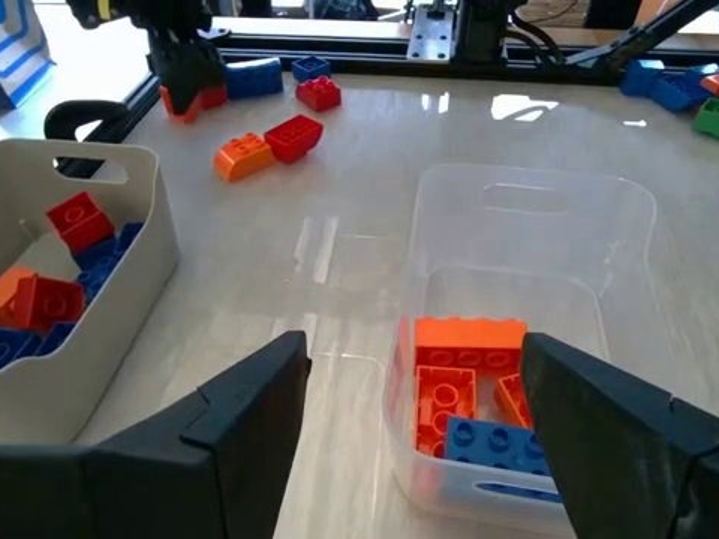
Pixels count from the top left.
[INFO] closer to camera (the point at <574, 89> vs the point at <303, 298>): point at <303, 298>
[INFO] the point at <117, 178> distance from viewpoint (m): 0.362
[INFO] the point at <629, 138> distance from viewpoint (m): 0.475
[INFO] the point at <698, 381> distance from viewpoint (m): 0.290
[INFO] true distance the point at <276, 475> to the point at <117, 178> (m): 0.340
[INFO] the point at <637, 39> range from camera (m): 0.513
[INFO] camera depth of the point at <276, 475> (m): 0.084
